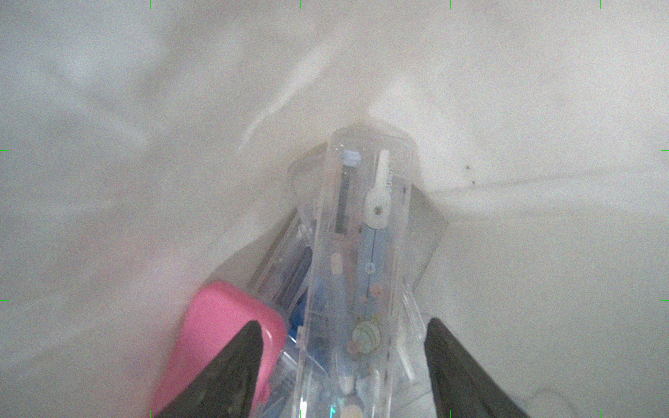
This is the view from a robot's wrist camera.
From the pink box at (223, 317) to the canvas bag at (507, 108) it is 5.2in.
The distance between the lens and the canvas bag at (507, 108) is 2.6in.
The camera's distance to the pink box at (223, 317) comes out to 4.3in.
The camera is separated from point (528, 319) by 4.3in.
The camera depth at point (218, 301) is 4.4in.
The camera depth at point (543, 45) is 2.0in.
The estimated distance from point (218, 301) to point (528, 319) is 5.7in.
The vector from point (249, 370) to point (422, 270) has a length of 6.3in.
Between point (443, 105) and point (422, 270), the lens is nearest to point (443, 105).
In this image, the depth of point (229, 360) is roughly 2.9in.
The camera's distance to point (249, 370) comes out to 3.3in.
